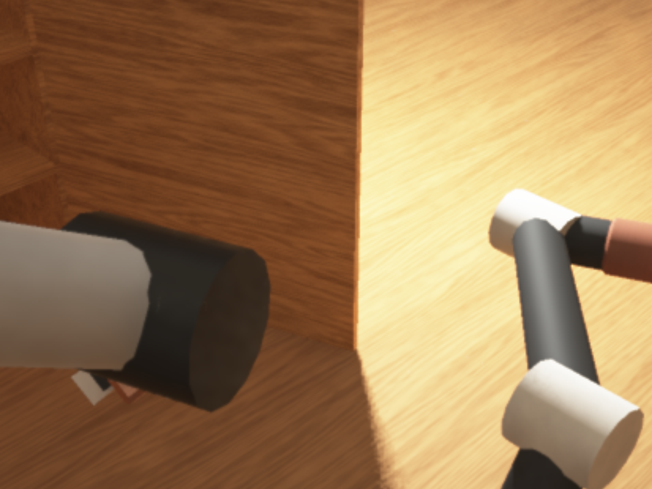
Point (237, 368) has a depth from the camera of 539mm.
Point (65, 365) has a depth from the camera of 478mm.
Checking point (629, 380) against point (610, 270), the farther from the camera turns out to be point (629, 380).
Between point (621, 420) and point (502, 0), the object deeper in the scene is point (502, 0).
